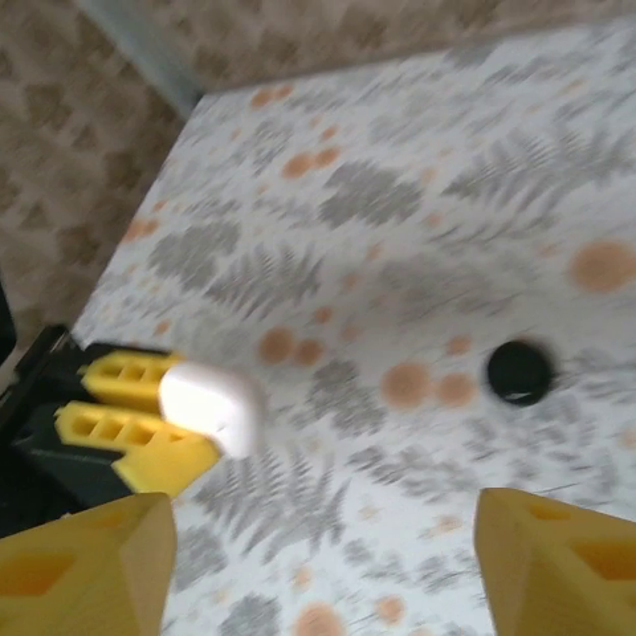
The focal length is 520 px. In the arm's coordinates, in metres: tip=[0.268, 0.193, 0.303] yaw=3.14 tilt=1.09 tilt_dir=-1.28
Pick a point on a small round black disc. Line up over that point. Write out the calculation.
Small round black disc: pixel (520, 371)
Spot straight below the gripper: (562, 606)
Offset right in the image ~ 0.012 m (measured parallel to the ground, though from here the point appears left of the landing spot)
Offset up in the image ~ 0.143 m
Image right, in the arm's axes = (cos(yaw), sin(yaw)) = (cos(3.14), sin(3.14)) = (-1.000, 0.002)
Image up, in the arm's axes = (-sin(yaw), cos(yaw)) = (-0.002, -1.000)
Move = offset right * image right + offset up * image up = 0.012 * (-1.000, 0.002) + 0.143 * (-0.002, -1.000) = (-0.012, -0.143) m
Goal = tip + move = (0.268, 0.193) + (-0.012, -0.143) = (0.256, 0.050) m
Length of the move = sqrt((-0.012)**2 + (-0.143)**2) = 0.144 m
Lined up to begin with (within 0.02 m)? 0.144 >= 0.02, so no
